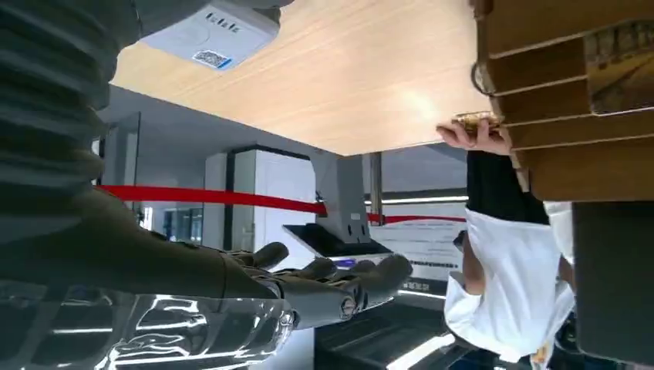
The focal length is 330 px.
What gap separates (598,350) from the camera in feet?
0.74

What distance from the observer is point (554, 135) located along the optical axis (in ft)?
0.66

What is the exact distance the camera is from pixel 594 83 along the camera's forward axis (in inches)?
5.28

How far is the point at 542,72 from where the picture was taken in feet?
0.55

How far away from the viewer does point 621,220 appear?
0.757ft

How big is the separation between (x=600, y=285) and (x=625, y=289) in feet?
0.04

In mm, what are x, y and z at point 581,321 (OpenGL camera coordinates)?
(179, -95, -232)

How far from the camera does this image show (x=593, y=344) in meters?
0.23

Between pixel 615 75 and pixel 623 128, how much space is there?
0.08m

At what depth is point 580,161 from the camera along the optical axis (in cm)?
21.5

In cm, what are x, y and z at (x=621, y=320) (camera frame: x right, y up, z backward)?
(19.9, -9.0, -22.4)

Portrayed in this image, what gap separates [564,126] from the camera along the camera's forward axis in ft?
0.66

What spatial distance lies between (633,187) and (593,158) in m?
0.03

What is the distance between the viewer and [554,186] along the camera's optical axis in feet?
0.73

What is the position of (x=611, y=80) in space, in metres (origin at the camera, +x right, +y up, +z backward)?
(0.113, 0.042, -0.131)
